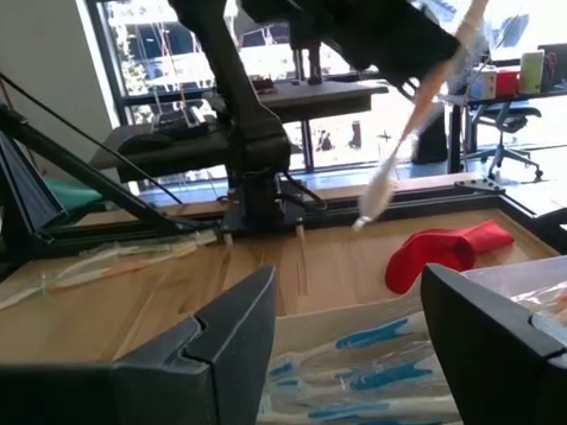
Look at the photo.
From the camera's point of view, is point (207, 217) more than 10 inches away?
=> Yes.
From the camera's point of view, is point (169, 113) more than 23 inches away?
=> Yes.
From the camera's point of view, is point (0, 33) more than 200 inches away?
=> No.
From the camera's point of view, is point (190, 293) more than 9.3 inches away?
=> Yes.
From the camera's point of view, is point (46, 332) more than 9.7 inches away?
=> Yes.
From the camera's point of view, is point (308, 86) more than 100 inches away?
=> No.
